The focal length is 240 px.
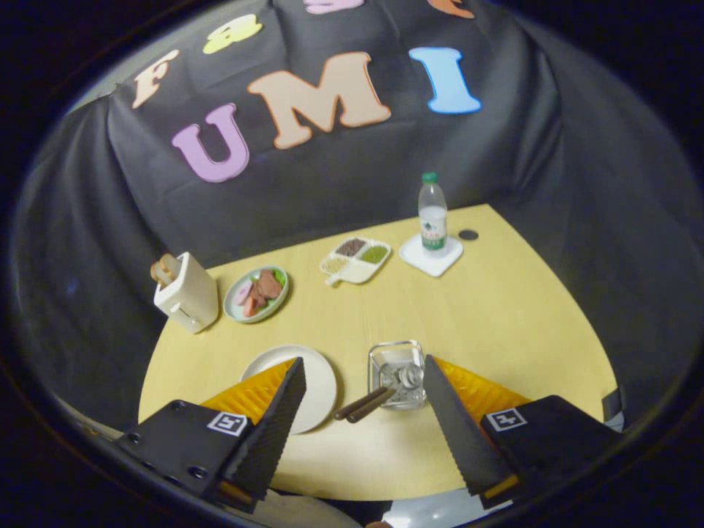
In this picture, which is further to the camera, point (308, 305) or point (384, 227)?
point (384, 227)

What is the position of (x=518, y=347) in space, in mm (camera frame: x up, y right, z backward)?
(-162, 285, -316)

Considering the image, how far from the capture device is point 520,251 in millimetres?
485

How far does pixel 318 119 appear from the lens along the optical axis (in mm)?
563

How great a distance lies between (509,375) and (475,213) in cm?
55.7

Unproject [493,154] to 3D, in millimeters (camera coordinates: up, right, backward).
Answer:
(385, 415, -556)

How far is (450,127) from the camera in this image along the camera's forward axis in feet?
1.780

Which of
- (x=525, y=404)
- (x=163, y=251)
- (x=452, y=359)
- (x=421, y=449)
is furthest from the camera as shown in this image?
(x=163, y=251)

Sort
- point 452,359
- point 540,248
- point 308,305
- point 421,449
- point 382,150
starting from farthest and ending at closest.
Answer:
1. point 540,248
2. point 382,150
3. point 308,305
4. point 452,359
5. point 421,449

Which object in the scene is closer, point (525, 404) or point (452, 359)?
point (525, 404)

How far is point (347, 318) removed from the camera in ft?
1.607

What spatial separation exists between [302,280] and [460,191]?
0.577 metres

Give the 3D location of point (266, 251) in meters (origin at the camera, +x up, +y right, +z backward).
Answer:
(0.056, -0.334, -0.899)

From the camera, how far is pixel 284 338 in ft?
1.606

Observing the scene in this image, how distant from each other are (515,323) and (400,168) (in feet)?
1.887

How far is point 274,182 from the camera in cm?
70.3

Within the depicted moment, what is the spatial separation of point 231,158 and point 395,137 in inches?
20.15

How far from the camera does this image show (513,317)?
36.6 cm

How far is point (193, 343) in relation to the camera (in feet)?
1.790

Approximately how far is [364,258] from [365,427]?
45.0 centimetres

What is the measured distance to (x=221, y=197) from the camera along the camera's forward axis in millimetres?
730

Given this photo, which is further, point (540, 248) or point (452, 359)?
point (540, 248)

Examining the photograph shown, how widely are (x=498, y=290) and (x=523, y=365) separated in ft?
0.629
